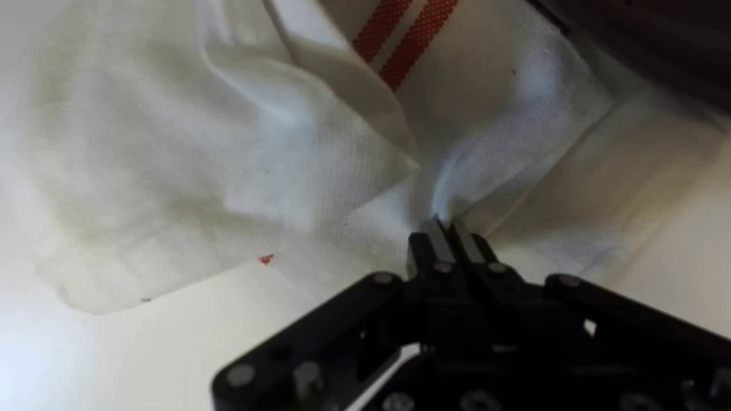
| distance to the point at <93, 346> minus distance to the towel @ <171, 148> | 2 inches. |
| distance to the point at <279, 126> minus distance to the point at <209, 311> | -2 inches. |
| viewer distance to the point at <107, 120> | 6 inches. |
